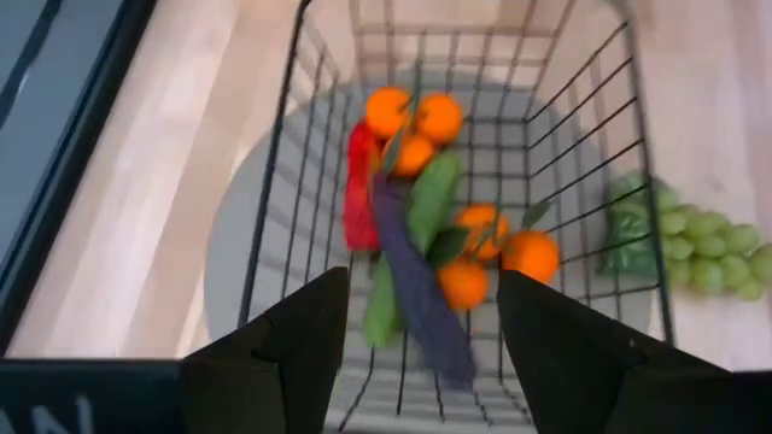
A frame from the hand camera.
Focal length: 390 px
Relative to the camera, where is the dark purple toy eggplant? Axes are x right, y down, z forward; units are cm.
(2.8, 6.6, 26.9)

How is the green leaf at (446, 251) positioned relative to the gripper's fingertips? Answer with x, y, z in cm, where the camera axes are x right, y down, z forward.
(3.4, 0.4, 18.9)

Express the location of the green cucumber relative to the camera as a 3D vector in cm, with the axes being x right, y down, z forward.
(3.4, -2.2, 31.3)

